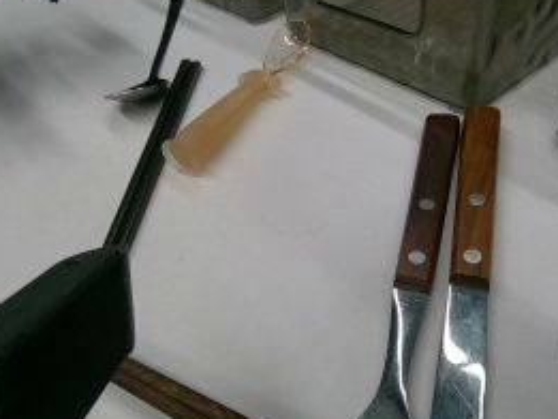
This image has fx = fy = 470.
In camera coordinates, pixel (78, 236) has a depth of 21.4 cm.
The distance of the wood-handled fork at (407, 291) from pixel (520, 163) is about 8.8 cm.
The camera sees the wood-handled fork at (407, 291) at a depth of 15.7 cm.
Relative to the camera, pixel (140, 355) sits at a depth of 16.3 cm.
The estimated depth of pixel (396, 214) from the camera is 18.9 cm.
The z-distance from the camera to pixel (161, 328) is 17.0 cm.
